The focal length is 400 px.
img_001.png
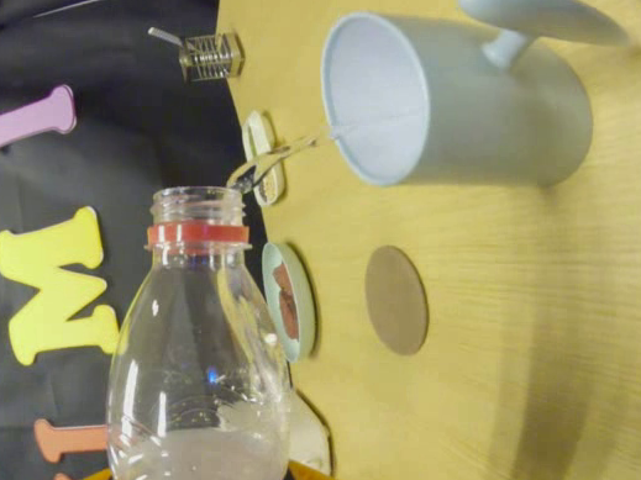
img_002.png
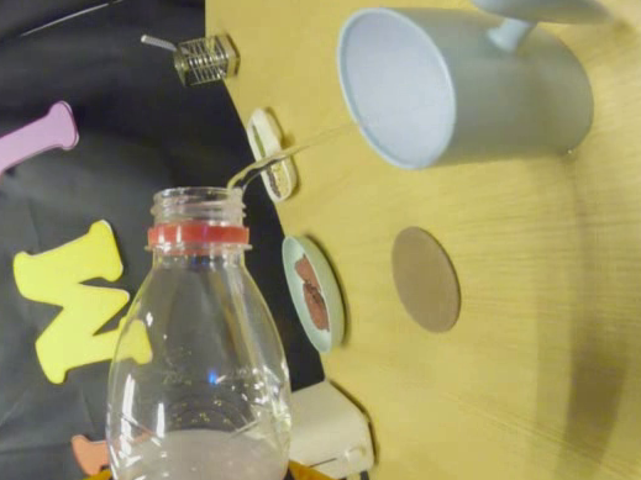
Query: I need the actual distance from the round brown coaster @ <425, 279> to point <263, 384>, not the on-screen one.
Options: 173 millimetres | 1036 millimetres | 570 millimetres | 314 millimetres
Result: 314 millimetres
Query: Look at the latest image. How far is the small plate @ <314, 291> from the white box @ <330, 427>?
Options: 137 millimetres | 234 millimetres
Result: 234 millimetres
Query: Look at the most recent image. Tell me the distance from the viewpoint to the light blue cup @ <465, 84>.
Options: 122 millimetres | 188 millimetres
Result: 122 millimetres
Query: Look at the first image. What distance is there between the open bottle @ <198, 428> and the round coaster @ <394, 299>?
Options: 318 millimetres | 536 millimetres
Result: 318 millimetres
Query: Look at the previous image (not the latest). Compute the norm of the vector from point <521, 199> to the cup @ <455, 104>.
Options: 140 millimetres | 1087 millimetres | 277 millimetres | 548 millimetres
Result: 140 millimetres
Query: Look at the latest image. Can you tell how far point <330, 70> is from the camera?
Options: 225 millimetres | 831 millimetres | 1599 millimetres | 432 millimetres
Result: 432 millimetres
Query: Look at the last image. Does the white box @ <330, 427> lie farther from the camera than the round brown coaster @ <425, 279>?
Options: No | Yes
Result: Yes
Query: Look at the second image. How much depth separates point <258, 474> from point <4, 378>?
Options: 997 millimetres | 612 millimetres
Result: 612 millimetres
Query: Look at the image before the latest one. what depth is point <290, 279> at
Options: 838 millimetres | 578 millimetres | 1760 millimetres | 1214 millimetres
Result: 578 millimetres
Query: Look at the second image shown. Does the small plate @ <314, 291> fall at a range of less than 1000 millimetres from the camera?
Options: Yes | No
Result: Yes
